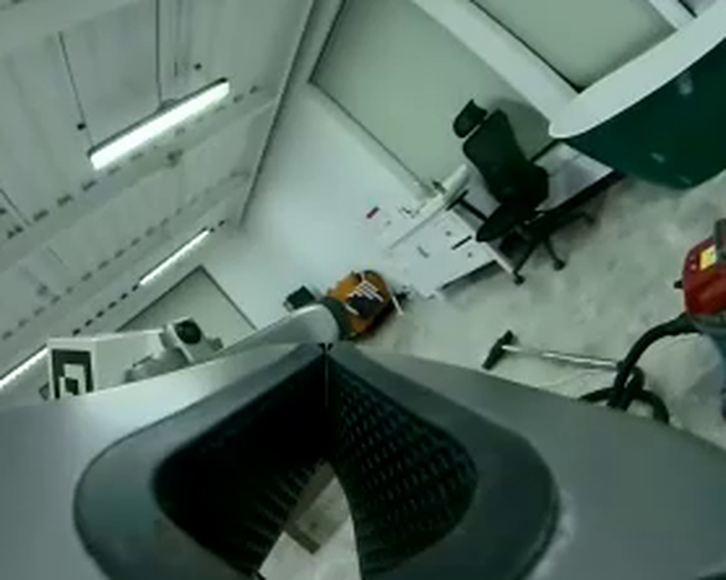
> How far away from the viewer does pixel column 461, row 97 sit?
113.3 in.
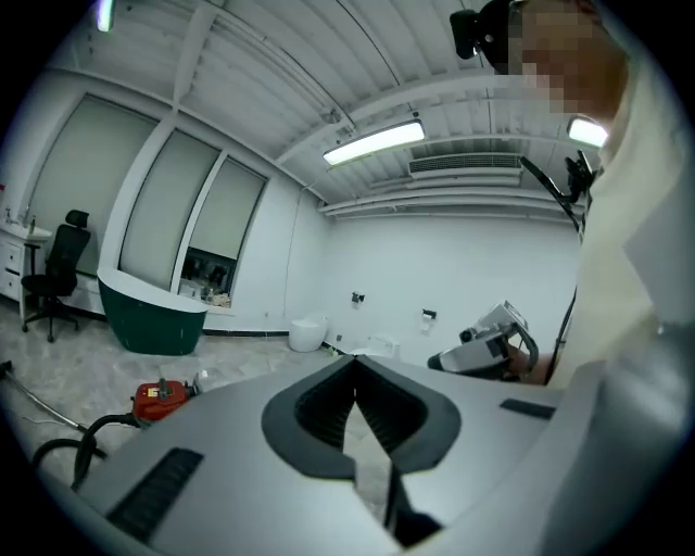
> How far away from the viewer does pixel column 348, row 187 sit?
108.0 in.
